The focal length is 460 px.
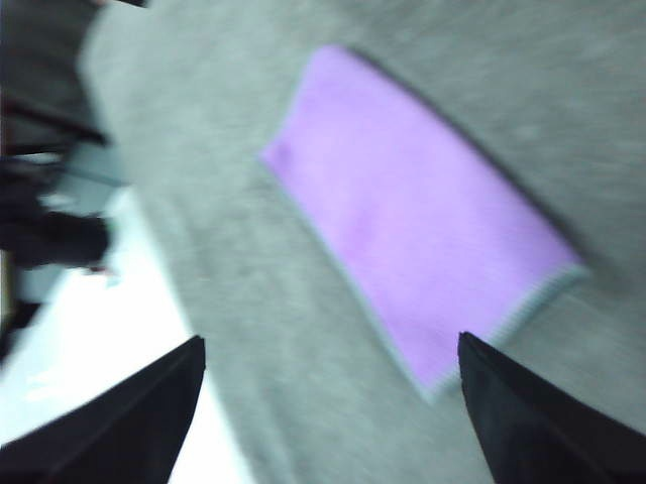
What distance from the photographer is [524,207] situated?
0.24 m

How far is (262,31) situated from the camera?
433 mm

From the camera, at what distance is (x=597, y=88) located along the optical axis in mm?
236

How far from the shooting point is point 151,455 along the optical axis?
0.09 meters

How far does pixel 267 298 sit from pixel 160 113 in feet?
0.96

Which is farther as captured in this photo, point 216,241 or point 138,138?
point 138,138

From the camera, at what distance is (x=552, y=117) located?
24.8 cm

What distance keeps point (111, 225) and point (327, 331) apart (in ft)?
1.19

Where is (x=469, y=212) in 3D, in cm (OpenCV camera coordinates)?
(7.7, -1.6, 25.6)

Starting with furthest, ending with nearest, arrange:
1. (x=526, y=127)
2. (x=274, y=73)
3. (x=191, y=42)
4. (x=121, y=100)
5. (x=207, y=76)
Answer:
(x=121, y=100), (x=191, y=42), (x=207, y=76), (x=274, y=73), (x=526, y=127)

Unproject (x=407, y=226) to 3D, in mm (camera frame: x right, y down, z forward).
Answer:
(47, -9, 284)

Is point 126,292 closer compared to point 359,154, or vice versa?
point 359,154

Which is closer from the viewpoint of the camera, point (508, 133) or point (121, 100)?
point (508, 133)

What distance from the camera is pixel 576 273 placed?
0.23m

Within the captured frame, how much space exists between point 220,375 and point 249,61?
0.29 m

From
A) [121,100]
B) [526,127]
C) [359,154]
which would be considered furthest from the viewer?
[121,100]

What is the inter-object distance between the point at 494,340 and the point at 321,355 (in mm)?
124

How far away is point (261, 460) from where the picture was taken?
330 mm

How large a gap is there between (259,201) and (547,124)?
0.23 metres

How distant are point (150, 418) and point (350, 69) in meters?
0.28

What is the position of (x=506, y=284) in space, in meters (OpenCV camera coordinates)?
(0.089, 0.023, 0.233)

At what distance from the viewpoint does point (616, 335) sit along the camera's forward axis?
0.699ft

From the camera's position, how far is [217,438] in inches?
14.33
